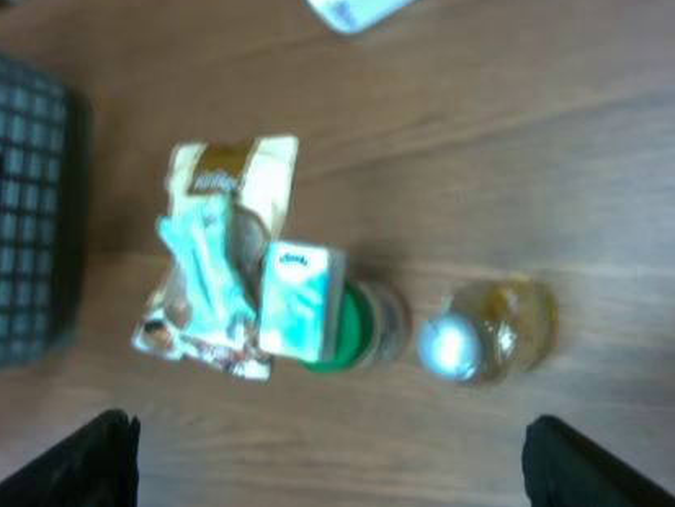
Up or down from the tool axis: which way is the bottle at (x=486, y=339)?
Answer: Down.
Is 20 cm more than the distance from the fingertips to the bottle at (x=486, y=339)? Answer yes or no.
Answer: Yes.
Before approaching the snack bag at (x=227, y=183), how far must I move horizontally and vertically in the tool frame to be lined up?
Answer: 11.6 cm to the left, 8.6 cm down.
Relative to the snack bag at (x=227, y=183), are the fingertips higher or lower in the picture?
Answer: Lower.
